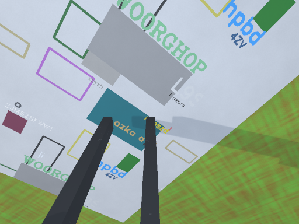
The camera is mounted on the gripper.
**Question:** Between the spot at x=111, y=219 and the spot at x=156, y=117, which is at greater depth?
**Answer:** spot at x=111, y=219

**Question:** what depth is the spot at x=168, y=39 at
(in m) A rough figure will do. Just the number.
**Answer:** 0.11

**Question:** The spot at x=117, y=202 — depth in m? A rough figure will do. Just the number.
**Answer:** 0.19

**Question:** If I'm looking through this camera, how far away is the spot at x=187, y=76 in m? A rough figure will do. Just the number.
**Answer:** 0.13

